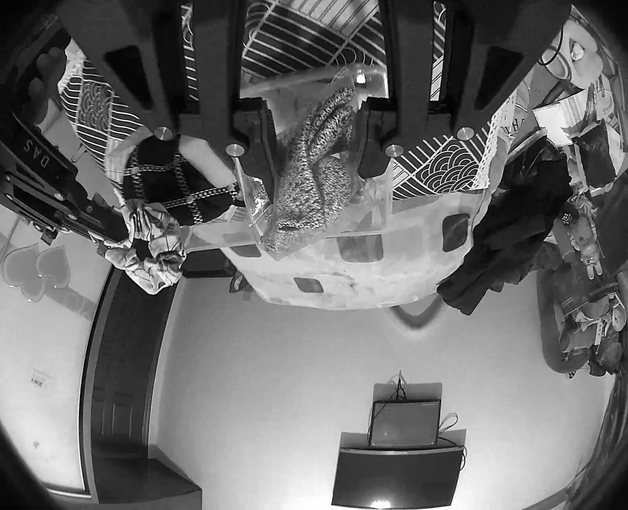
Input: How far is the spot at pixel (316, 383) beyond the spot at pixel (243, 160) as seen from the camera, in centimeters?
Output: 128.9 cm
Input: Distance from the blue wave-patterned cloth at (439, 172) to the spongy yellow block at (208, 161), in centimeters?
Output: 24.4 cm
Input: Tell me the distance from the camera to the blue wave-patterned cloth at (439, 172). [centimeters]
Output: 24.2 cm
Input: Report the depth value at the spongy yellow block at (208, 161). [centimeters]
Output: 17.7 cm
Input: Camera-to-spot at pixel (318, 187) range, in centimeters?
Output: 9.0 cm
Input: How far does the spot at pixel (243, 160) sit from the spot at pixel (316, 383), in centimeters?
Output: 154.0 cm
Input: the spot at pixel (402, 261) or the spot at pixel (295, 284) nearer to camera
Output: the spot at pixel (402, 261)
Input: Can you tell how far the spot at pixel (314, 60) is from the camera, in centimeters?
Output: 16.1 cm
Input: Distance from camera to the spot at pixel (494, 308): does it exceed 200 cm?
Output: no
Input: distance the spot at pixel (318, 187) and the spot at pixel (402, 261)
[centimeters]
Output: 49.5 cm
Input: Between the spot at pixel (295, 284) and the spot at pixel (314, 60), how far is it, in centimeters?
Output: 69.3 cm
